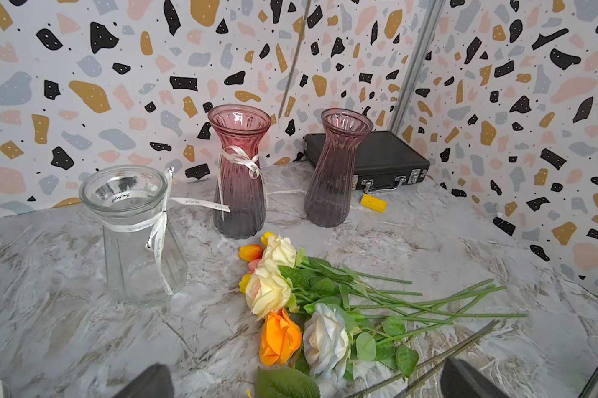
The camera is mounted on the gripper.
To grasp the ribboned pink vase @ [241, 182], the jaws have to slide left.
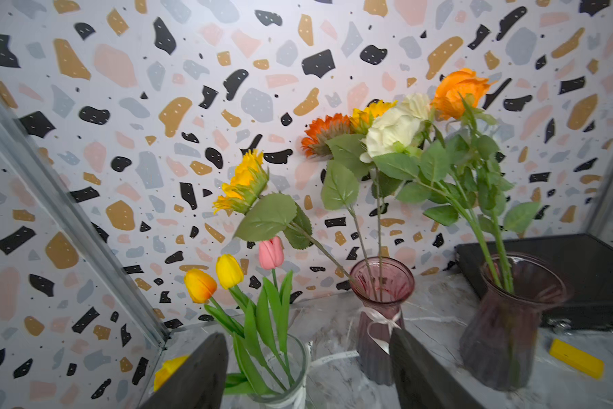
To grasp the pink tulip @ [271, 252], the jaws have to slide left.
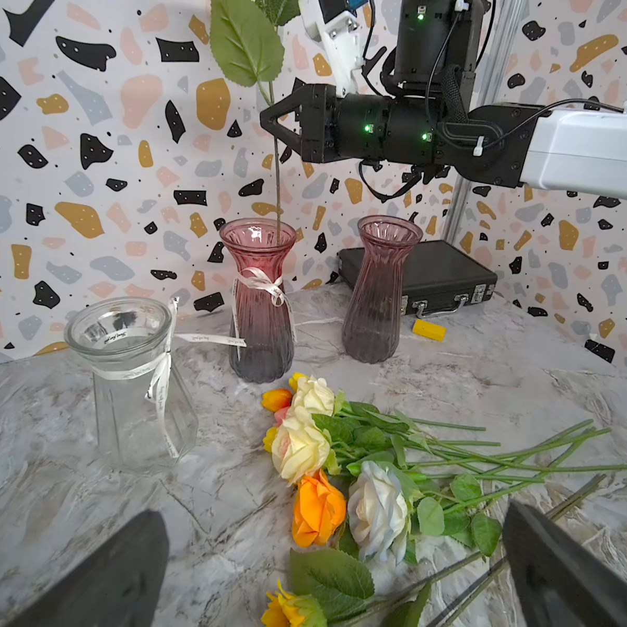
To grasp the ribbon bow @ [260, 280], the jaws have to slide left.
